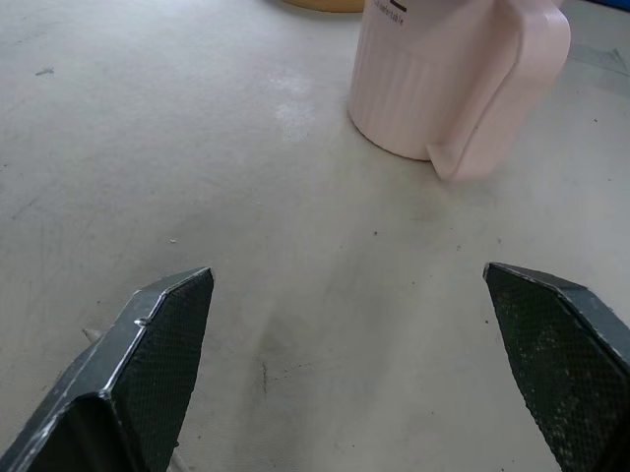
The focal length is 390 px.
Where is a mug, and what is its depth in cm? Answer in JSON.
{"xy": [433, 88], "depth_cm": 16.5}
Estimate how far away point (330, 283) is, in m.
0.145
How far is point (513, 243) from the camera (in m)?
0.162
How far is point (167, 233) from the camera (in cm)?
15.3
